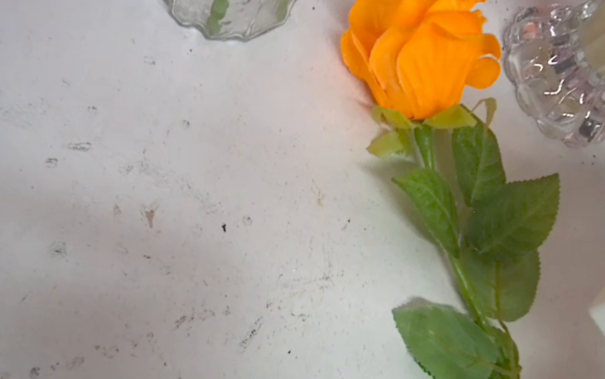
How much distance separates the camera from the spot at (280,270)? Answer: 20 cm
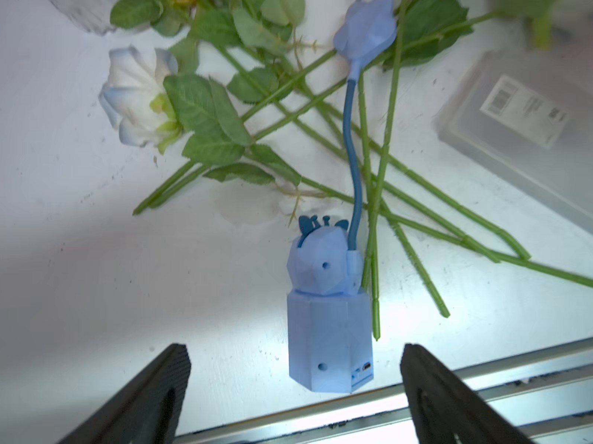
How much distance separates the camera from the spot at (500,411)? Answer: 20 cm
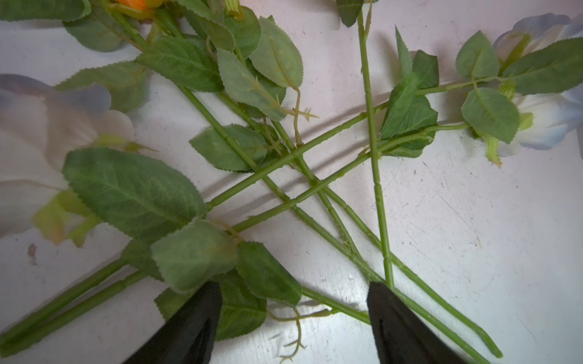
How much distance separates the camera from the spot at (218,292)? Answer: 10 cm
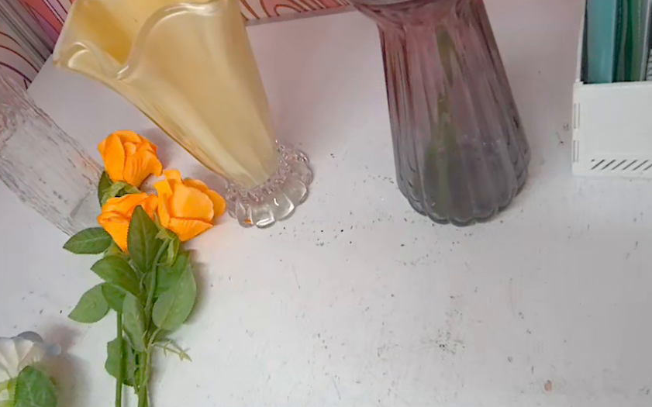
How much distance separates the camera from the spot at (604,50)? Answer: 34 cm
